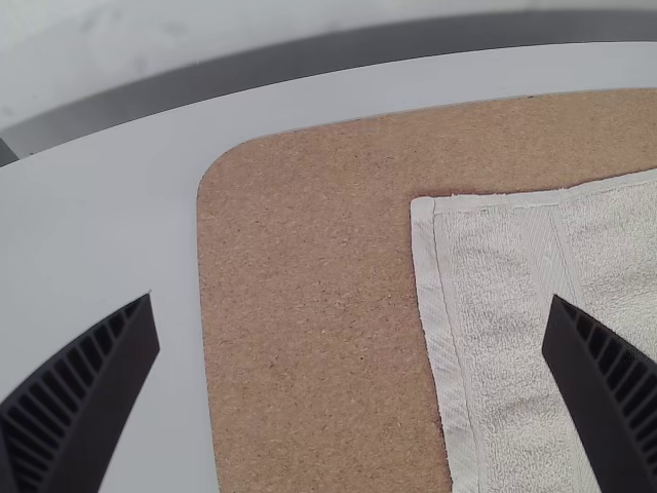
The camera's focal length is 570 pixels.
Is the spot at x=313, y=194 further back in the scene than the spot at x=136, y=107? (Y/N)
N
0.4 metres — is the spot at x=583, y=167 closer than that to the camera? (Y/N)
Y
How much distance separates the camera from the white table at x=93, y=248 in m? Answer in a sentence.
I'd say 0.32 metres.
dist the flat hem at x=441, y=309 to the spot at x=524, y=356 in m? Tell me briefly.
Roughly 0.05 metres.
